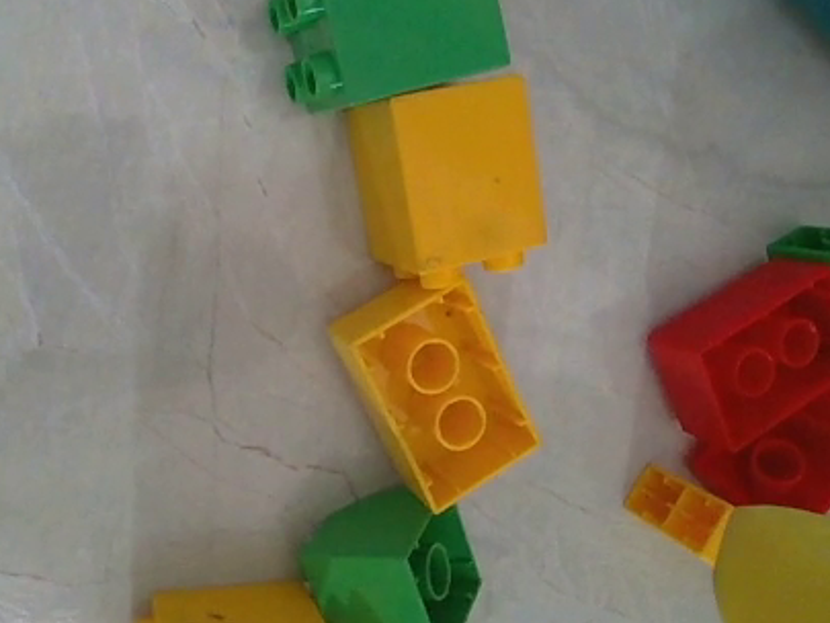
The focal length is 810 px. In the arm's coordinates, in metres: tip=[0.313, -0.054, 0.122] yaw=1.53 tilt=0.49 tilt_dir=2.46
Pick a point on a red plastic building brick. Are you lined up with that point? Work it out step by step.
Red plastic building brick: pixel (765, 343)
Where the gripper would land: (174, 369)
Error right in the image ≈ 0.154 m
Error up in the image ≈ 0.001 m
Image right, in the arm's axes = (cos(yaw), sin(yaw)) = (cos(1.53), sin(1.53)) = (0.041, 0.999)
Image up, in the arm's axes = (-sin(yaw), cos(yaw)) = (-0.999, 0.041)
Move = error right × image right + error up × image up = 0.154 × (0.041, 0.999) + 0.001 × (-0.999, 0.041) = (0.005, 0.154) m
Goal = tip + move = (0.313, -0.054) + (0.005, 0.154) = (0.318, 0.100) m
Length of the move = √(0.005² + 0.154²) = 0.154 m
Lined up (within 0.02 m)? 0.154 ≥ 0.02, so no
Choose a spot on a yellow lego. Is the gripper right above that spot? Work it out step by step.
Yellow lego: pixel (443, 154)
Where the gripper would land: (174, 369)
Error right in the image ≈ 0.052 m
Error up in the image ≈ 0.049 m
Image right, in the arm's axes = (cos(yaw), sin(yaw)) = (cos(1.53), sin(1.53)) = (0.041, 0.999)
Image up, in the arm's axes = (-sin(yaw), cos(yaw)) = (-0.999, 0.041)
Move = error right × image right + error up × image up = 0.052 × (0.041, 0.999) + 0.049 × (-0.999, 0.041) = (-0.047, 0.054) m
Goal = tip + move = (0.313, -0.054) + (-0.047, 0.054) = (0.266, 0.000) m
Length of the move = √((-0.047)² + 0.054²) = 0.072 m
Lined up (within 0.02 m)? 0.072 ≥ 0.02, so no
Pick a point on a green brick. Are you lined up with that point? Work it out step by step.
Green brick: pixel (392, 15)
Where the gripper would land: (174, 369)
Error right in the image ≈ 0.040 m
Error up in the image ≈ 0.078 m
Image right, in the arm's axes = (cos(yaw), sin(yaw)) = (cos(1.53), sin(1.53)) = (0.041, 0.999)
Image up, in the arm's axes = (-sin(yaw), cos(yaw)) = (-0.999, 0.041)
Move = error right × image right + error up × image up = 0.040 × (0.041, 0.999) + 0.078 × (-0.999, 0.041) = (-0.076, 0.043) m
Goal = tip + move = (0.313, -0.054) + (-0.076, 0.043) = (0.237, -0.011) m
Length of the move = √((-0.076)² + 0.043²) = 0.087 m
Lined up (within 0.02 m)? 0.087 ≥ 0.02, so no
